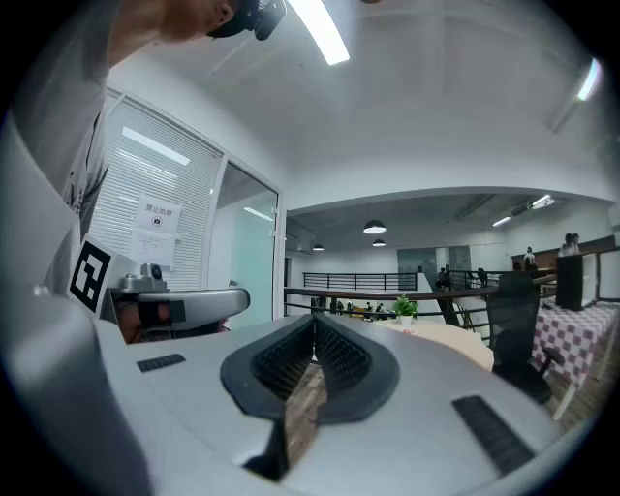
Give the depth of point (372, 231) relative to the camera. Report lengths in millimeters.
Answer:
3270 mm
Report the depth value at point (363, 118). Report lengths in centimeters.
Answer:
185.9 cm
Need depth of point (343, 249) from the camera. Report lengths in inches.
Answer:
297.2 in
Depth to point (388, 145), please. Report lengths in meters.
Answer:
1.661 m
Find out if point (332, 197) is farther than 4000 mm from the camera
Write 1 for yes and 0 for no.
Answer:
0
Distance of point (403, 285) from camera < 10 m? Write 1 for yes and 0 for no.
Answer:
1
